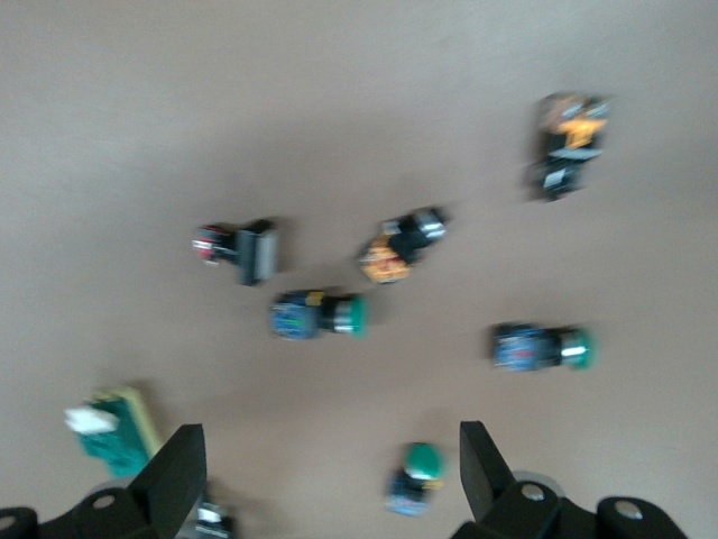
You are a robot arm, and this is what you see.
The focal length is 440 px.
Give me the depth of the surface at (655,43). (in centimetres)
I'd estimate 31 cm.
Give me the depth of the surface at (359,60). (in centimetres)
Approximately 32 cm.
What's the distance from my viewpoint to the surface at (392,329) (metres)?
I'd estimate 0.41 m.
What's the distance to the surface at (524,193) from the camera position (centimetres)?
It's 35 cm away.
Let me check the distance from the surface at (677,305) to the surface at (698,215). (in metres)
About 0.08 m apart.
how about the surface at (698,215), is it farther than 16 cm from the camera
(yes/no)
Yes.
